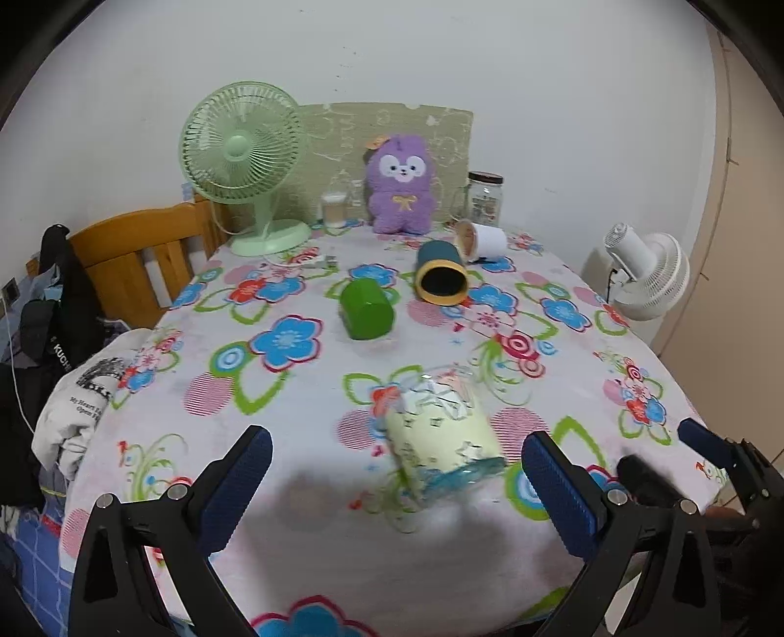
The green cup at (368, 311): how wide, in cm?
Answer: Approx. 5.3 centimetres.
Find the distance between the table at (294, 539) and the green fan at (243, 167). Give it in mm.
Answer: Approx. 486 millimetres.
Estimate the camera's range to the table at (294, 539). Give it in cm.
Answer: Approx. 16.0 centimetres.
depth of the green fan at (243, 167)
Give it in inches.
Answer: Approx. 14.6 inches.
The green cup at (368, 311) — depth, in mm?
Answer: Approx. 299 millimetres.
